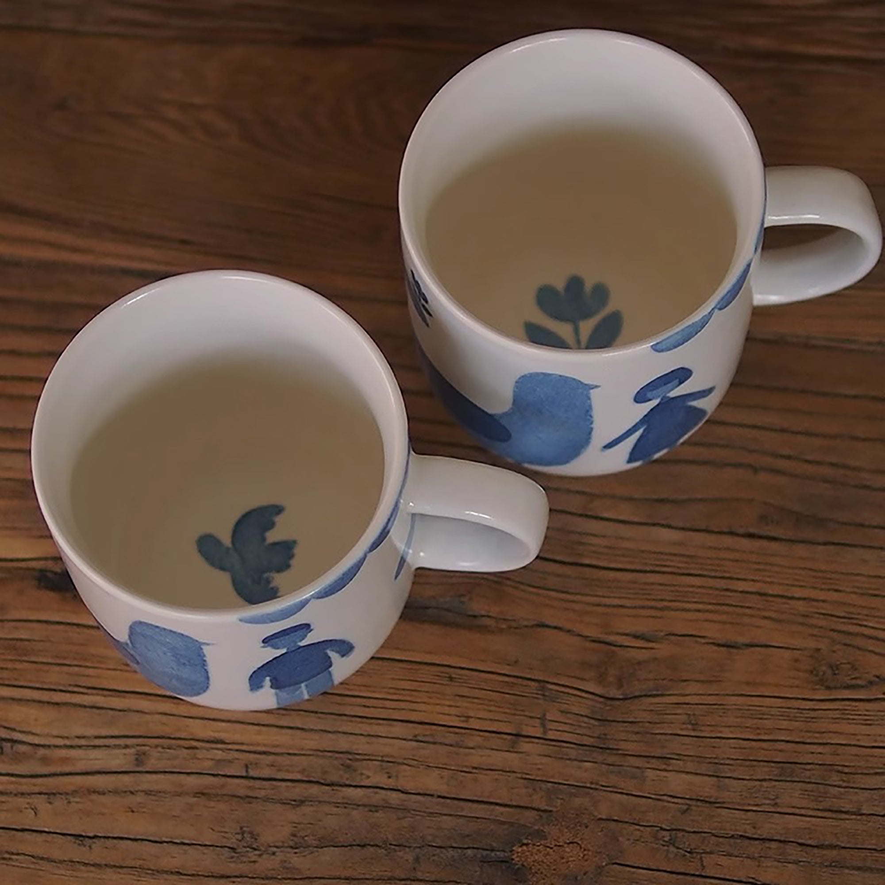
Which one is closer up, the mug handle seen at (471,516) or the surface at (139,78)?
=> mug handle seen at (471,516)
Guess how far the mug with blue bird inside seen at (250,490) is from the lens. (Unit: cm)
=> 52.3
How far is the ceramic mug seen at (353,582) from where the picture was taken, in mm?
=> 445
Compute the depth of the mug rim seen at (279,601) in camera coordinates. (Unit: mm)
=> 434
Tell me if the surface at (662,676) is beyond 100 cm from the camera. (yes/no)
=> No
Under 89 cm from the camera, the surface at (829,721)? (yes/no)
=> Yes
